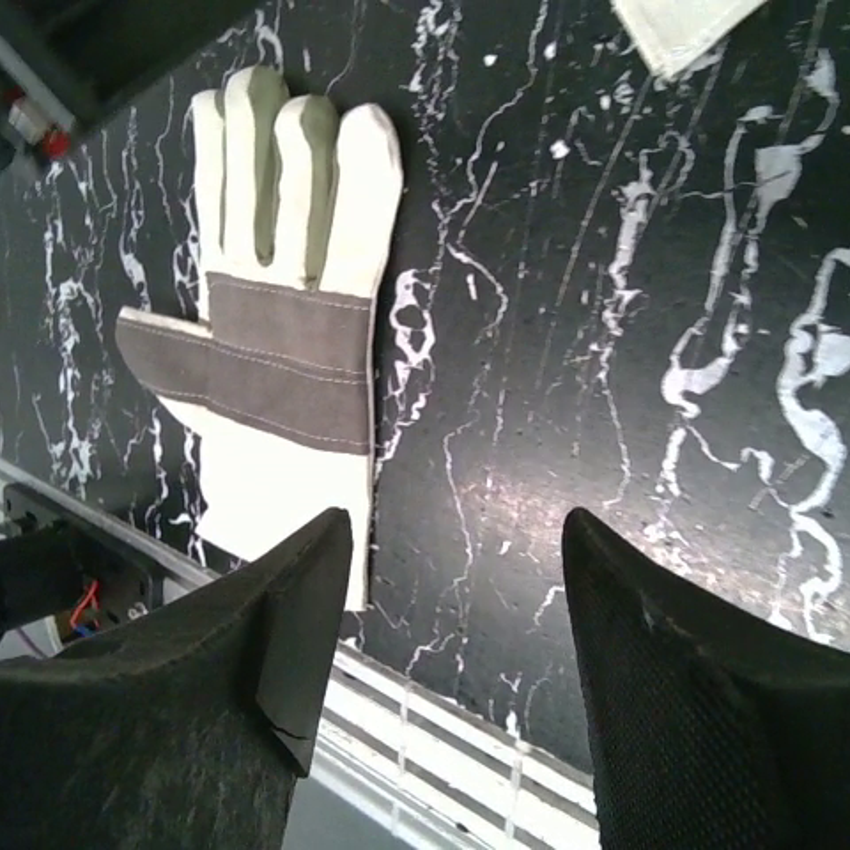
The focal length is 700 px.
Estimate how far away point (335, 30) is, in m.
0.313
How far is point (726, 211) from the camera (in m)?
0.236
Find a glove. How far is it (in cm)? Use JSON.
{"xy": [268, 376], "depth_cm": 35.4}
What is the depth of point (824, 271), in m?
0.223
